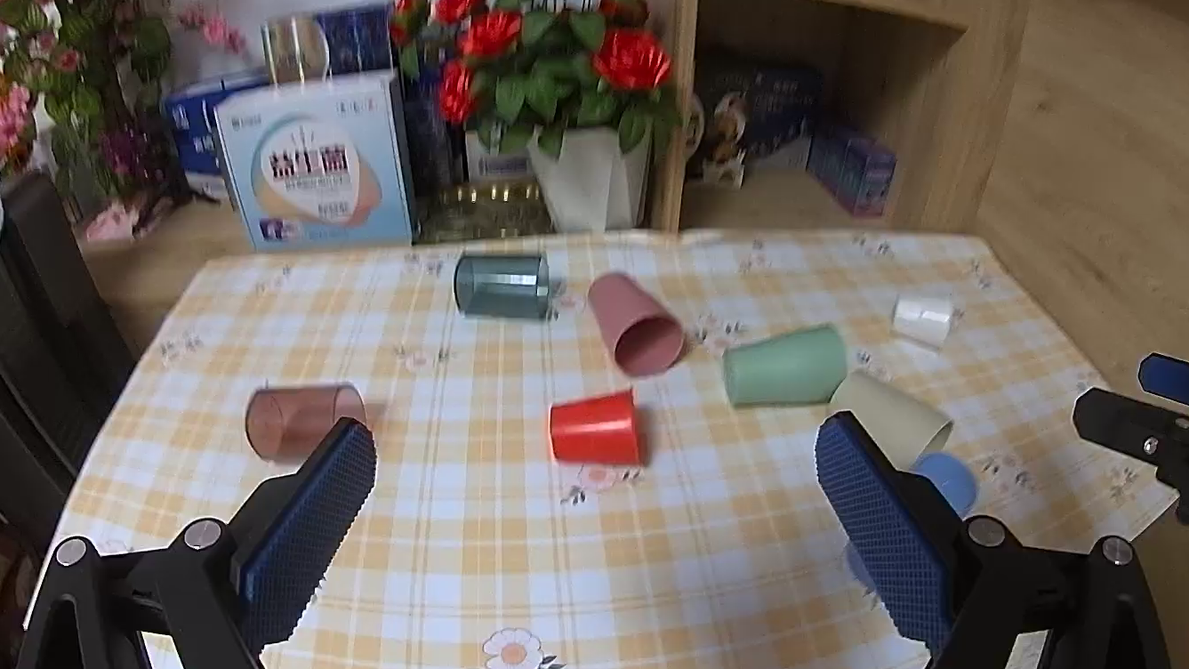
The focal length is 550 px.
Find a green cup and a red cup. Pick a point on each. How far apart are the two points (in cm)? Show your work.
Green cup: at (800, 366), depth: about 45.6 cm
Red cup: at (593, 431), depth: about 40.6 cm
Difference across the image: about 18.8 cm
Depth difference = 45.6 - 40.6 = 5.0 cm
Distance = sqrt(difference across the image^2 + depth difference^2) = sqrt(18.8^2 + 5.0^2) = 19.5 cm
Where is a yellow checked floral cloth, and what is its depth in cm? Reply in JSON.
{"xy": [509, 603], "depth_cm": 32.7}
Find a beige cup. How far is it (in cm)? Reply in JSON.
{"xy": [904, 426], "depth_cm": 38.5}
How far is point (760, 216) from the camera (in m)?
0.848
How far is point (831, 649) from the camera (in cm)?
28.6
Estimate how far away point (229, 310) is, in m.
0.582
